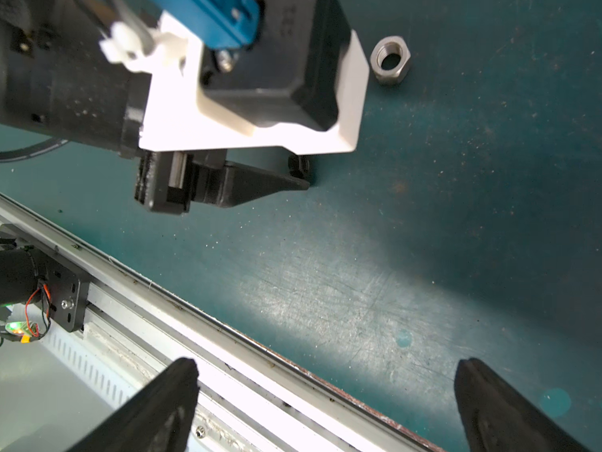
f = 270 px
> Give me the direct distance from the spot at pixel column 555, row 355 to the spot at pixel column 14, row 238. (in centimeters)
54.5 cm
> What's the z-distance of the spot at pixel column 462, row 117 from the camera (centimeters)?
16.3 cm
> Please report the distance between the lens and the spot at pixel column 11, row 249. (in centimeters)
34.1 cm
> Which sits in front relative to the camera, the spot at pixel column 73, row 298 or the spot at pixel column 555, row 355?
The spot at pixel column 555, row 355
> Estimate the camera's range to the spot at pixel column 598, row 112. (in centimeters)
13.4 cm
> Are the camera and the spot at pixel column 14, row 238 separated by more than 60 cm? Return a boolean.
False
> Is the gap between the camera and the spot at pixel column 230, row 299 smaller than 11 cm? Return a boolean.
False
